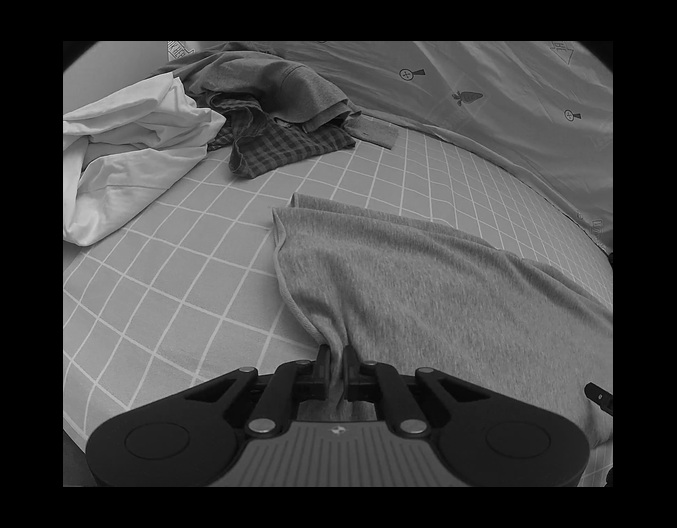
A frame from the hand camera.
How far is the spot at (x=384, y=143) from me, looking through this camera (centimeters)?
35.8cm
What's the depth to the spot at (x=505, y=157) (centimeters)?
44.8cm
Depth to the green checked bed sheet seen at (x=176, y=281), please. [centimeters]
17.9cm
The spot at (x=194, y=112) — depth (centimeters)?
20.4cm
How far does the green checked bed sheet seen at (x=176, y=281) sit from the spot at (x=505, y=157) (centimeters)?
66.7cm
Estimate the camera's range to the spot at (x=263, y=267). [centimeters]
20.0cm
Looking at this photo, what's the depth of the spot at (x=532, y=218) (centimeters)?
36.6cm
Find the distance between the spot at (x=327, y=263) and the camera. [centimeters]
18.5cm
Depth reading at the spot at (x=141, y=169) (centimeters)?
18.6cm
